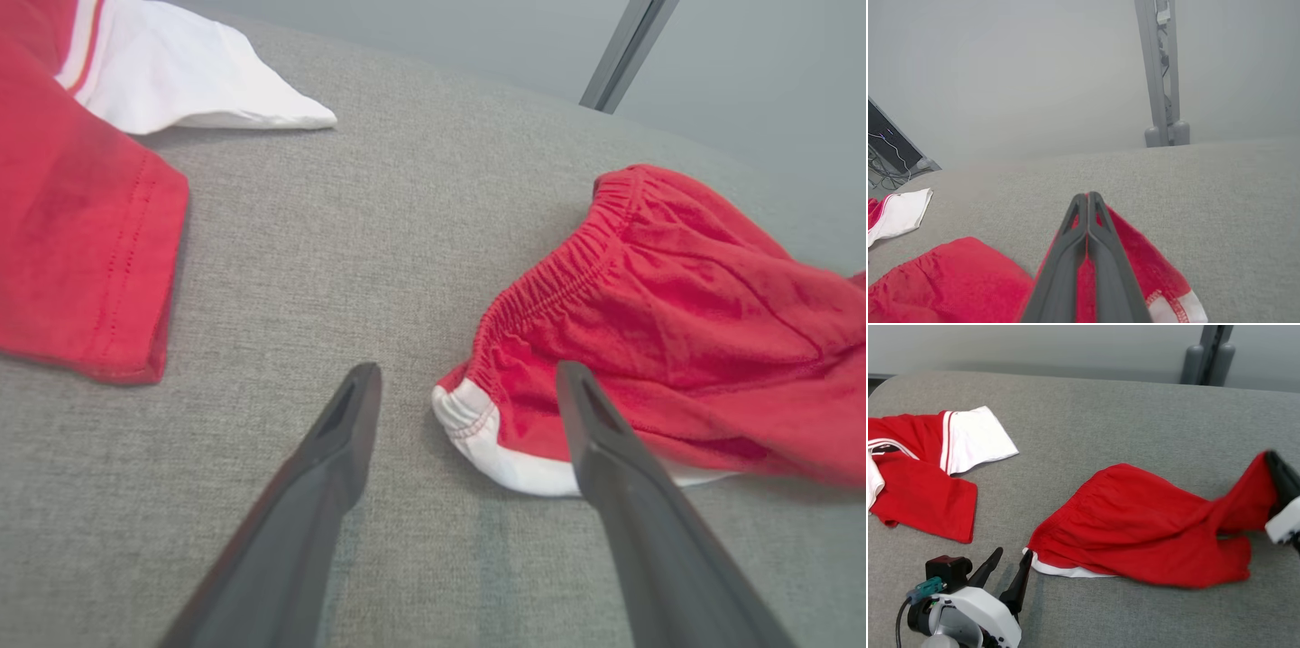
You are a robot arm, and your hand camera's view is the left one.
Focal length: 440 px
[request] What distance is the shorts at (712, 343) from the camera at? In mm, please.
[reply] approximately 149 mm
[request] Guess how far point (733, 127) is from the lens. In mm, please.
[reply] approximately 681 mm
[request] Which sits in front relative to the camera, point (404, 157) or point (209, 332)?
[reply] point (209, 332)
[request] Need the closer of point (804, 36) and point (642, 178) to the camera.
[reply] point (642, 178)
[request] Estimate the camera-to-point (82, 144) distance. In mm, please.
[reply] approximately 153 mm
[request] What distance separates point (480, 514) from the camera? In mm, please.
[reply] approximately 146 mm
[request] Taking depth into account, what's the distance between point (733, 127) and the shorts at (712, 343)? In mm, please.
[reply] approximately 745 mm
